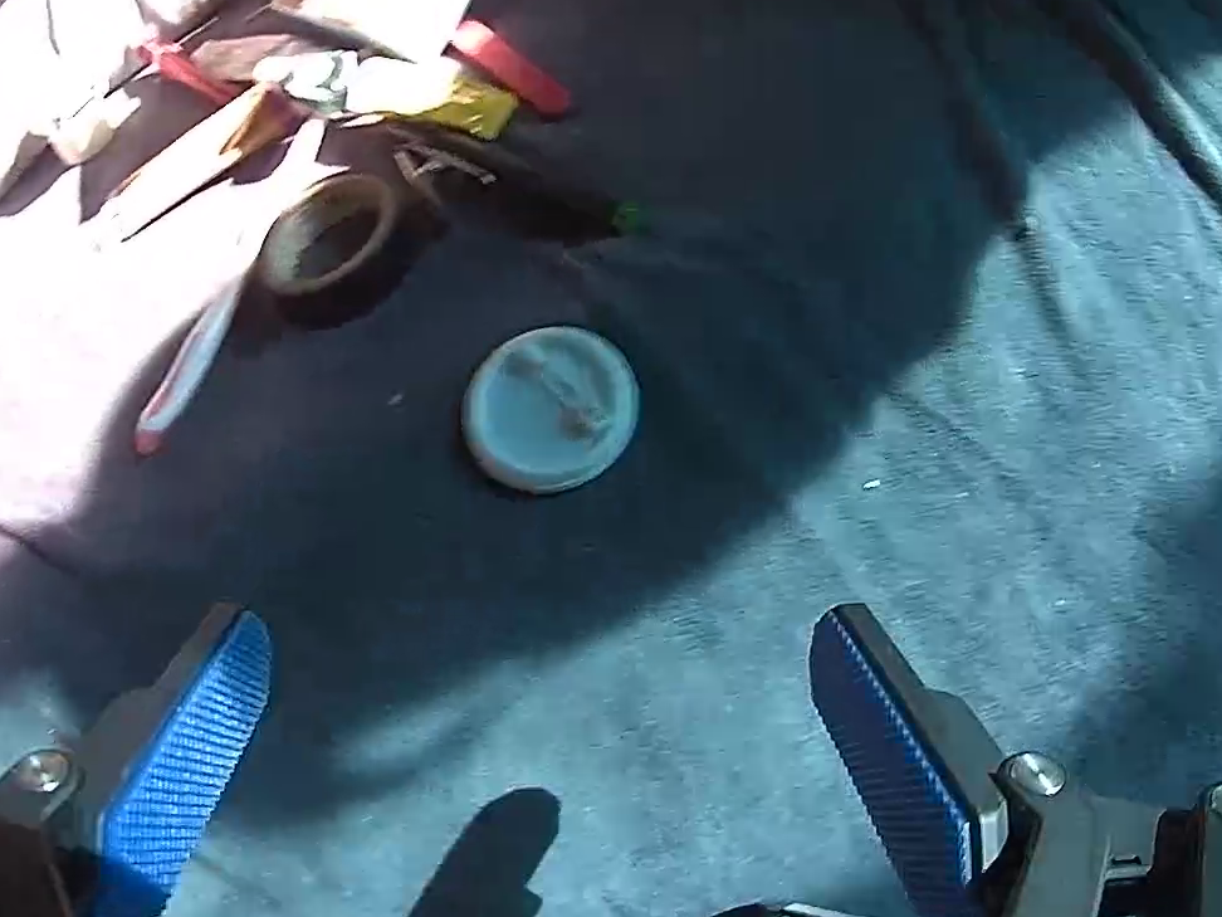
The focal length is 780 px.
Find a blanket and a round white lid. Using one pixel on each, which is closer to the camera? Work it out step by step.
Blanket: at (1045, 457), depth ≈ 16.0 cm
Round white lid: at (550, 408), depth ≈ 19.4 cm
Depths: 16.0 < 19.4
Closer: blanket
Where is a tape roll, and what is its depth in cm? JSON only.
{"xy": [333, 232], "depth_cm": 24.7}
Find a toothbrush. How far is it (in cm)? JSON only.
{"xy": [186, 362], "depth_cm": 23.1}
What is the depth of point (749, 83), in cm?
23.1
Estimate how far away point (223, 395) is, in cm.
23.2
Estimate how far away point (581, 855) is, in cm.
15.1
